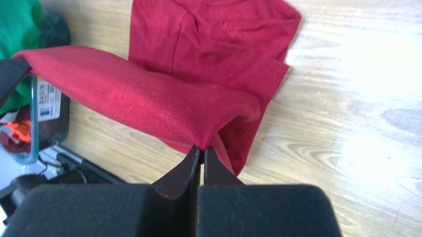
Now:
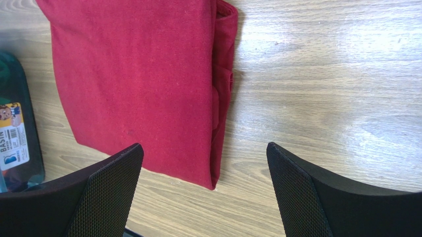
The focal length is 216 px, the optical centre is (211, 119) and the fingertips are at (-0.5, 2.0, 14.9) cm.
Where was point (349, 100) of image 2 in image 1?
[375, 92]
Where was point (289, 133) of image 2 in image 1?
[318, 115]
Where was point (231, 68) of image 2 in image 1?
[283, 59]
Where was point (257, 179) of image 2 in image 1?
[283, 152]
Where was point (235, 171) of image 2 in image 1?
[267, 145]
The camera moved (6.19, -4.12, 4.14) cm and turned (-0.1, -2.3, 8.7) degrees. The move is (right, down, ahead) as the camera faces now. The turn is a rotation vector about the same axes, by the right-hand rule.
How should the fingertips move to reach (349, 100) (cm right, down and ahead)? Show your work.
In image 1: (375, 92)
Lens distortion: small
Corrected for the turn = (375, 92) rotated by (0.1, 2.3, -8.7) degrees = (383, 65)
Shift in y = 65 - 100 = -35 px
Pixels from centre = 65 - 119 = -54 px
Depth = (focal length * move down - pixels from centre * move ahead) / shift = (216 * (-4.12) - (-54) * 4.14) / (-35) = (-889.92 - (-223.56)) / (-35) = -666.36 / (-35) = 19.0 cm
Right of the camera ≈ 12.3 cm
Down from the camera ≈ -1.7 cm
Offset = (right, down, depth) - fingertips = (12.3, -1.7, 19.0) - (-0.5, 2.0, 14.9) = (12.8, -3.7, 4.1) cm
Between the fingers? no
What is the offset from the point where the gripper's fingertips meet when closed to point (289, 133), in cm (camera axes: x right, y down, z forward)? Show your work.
In image 1: (318, 115)
Lens distortion: small
Corrected for the turn = (318, 115) rotated by (0.1, 2.3, -8.7) degrees = (327, 97)
Shift in x = 327 - 289 = 38 px
Pixels from centre = 327 - 211 = 116 px
Depth = (focal length * move right - pixels from centre * move ahead) / shift = (216 * 6.19 - 116 * 4.14) / 38 = (1337.04 - 480.24) / 38 = 856.8 / 38 = 22.5 cm
Right of the camera = (x - centre x) * depth / focal length = (289 - 211) * 22.5 / 216 = 8.1 cm
Down from the camera = (y - centre y) * depth / focal length = (133 - 119) * 22.5 / 216 = 1.5 cm
Offset = (right, down, depth) - fingertips = (8.1, 1.5, 22.5) - (-0.5, 2.0, 14.9) = (8.6, -0.5, 7.6) cm
Between the fingers? no
